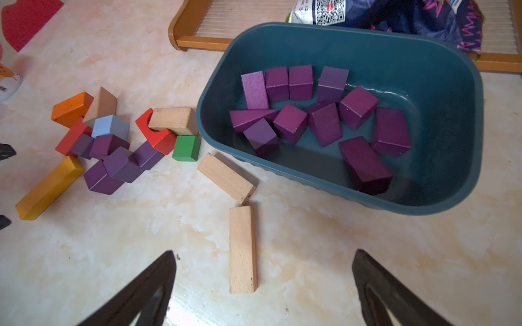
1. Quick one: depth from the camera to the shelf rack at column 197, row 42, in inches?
11.9 in.
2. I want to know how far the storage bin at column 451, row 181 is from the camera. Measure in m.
0.139 m.
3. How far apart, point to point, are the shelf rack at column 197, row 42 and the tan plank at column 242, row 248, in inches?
11.9 in.
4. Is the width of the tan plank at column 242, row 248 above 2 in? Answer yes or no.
No.
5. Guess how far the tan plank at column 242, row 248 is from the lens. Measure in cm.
18.7 cm.
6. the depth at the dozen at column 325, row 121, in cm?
20.8 cm.
